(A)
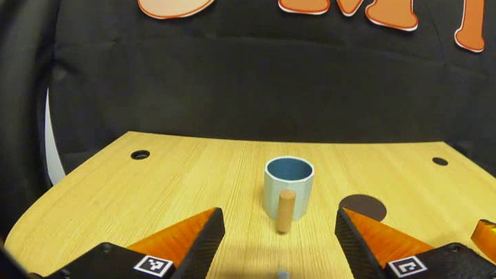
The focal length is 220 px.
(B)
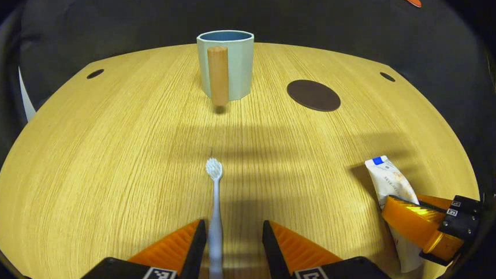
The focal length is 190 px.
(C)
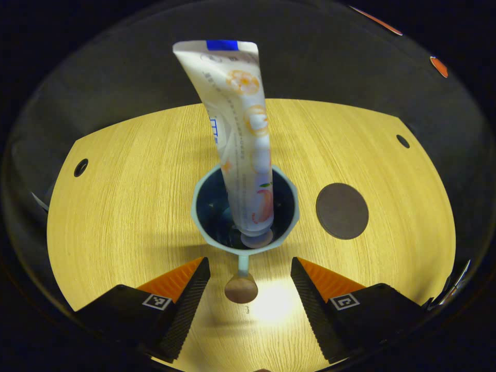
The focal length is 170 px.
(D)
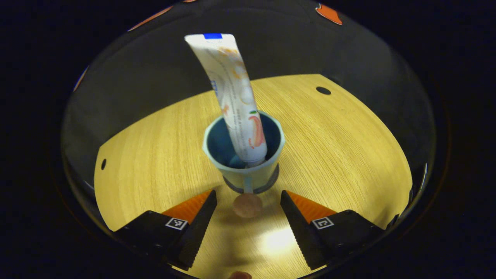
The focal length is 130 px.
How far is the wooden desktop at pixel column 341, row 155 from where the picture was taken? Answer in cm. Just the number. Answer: 20.1
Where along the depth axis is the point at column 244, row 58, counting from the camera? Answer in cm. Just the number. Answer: 27.5
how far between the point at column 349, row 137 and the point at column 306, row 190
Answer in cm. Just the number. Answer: 18.3
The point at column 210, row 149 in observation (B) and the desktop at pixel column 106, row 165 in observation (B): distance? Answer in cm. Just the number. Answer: 14.3
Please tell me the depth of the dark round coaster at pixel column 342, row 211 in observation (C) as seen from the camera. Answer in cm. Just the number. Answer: 23.5
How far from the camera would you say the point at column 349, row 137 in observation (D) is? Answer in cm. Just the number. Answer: 22.1
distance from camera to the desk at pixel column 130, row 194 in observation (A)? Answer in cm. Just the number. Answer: 41.3
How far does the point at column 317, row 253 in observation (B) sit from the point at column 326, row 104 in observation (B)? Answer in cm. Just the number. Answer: 26.3
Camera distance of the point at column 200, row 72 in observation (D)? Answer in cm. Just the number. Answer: 26.7
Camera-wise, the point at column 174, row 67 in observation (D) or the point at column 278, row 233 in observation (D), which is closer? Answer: point at column 278, row 233 in observation (D)
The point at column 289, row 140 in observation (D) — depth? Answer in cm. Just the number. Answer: 23.5
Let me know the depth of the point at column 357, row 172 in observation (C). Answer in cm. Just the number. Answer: 26.7
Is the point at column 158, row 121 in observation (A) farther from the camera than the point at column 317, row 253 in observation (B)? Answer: yes
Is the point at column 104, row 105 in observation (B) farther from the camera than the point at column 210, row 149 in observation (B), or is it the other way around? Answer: point at column 104, row 105 in observation (B)
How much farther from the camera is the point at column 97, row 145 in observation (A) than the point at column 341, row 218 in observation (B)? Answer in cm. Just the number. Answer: 58.9
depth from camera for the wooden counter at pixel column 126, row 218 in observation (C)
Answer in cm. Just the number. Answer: 22.1
